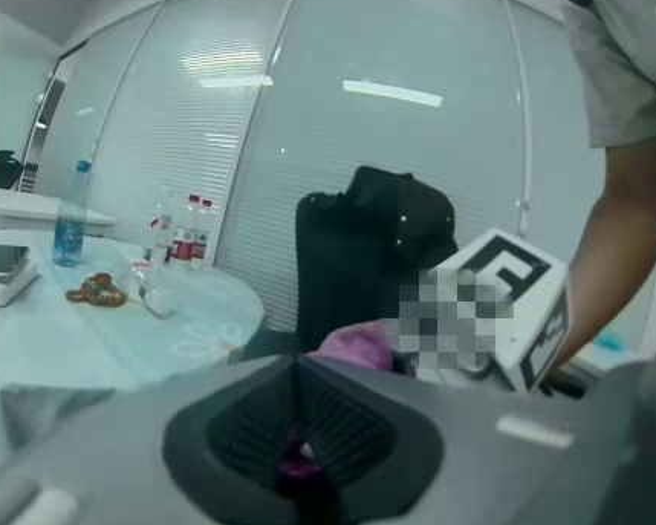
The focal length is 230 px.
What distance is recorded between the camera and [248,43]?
79.2cm

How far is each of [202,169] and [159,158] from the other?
0.295 metres

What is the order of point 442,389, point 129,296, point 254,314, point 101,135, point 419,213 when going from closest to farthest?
point 442,389 < point 129,296 < point 254,314 < point 419,213 < point 101,135

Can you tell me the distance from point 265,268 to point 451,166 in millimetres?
788

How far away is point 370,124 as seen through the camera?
0.783 meters

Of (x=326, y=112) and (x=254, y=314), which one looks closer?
(x=254, y=314)

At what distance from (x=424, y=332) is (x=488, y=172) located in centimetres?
89.2

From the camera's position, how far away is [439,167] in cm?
77.8

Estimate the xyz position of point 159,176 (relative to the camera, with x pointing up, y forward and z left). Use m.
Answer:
(0.408, 0.870, 0.794)

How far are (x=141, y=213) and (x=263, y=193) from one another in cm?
67.7

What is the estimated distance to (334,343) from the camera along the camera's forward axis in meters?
0.182

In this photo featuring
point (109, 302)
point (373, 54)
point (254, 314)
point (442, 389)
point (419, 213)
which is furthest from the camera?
point (373, 54)

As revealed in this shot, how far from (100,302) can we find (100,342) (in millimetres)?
111

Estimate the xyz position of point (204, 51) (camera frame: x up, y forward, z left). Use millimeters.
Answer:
(1122, 814, 607)

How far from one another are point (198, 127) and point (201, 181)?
27.5 centimetres

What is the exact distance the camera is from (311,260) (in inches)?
23.64

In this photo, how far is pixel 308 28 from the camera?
30.12 inches

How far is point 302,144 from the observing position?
80.7cm

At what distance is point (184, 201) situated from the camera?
1.925ft

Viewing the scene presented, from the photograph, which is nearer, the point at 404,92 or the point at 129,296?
the point at 129,296

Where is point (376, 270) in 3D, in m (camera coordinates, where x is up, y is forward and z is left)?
(-0.021, 0.624, -0.131)

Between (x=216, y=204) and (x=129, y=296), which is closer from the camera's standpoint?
(x=129, y=296)

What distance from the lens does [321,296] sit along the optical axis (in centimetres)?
59.6
